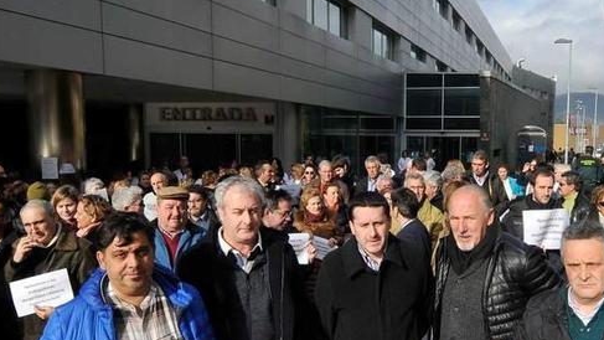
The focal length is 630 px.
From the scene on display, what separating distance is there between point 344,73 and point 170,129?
7340mm

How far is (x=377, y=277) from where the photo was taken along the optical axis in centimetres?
324

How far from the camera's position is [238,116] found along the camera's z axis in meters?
24.1

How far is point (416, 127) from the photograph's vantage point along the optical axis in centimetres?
3377

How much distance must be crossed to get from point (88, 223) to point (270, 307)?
241 centimetres

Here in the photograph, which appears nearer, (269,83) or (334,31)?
(269,83)

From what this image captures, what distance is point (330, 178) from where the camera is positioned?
28.9 feet

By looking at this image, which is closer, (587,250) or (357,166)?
(587,250)

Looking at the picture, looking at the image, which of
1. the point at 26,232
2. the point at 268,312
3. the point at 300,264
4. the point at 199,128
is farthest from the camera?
the point at 199,128

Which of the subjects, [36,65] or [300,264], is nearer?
[300,264]

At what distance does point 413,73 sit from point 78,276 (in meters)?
31.6

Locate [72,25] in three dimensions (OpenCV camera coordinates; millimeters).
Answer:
(-4303, -2713, 12563)

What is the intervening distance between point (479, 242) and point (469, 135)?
94.1ft

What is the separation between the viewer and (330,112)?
90.0 ft

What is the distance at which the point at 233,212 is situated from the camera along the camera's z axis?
3.28 metres

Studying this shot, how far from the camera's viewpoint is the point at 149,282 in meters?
2.80

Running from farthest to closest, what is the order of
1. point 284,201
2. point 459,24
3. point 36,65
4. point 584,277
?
point 459,24, point 36,65, point 284,201, point 584,277

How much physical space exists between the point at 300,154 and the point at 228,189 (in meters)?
20.5

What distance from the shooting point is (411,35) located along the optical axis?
36160 mm

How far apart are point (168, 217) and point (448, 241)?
88.2 inches

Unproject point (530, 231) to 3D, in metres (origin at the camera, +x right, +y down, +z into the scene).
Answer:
(2.10, 0.56, 5.61)

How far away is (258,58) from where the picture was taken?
19.6 meters

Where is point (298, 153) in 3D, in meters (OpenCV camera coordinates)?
(-0.11, -0.61, 23.81)
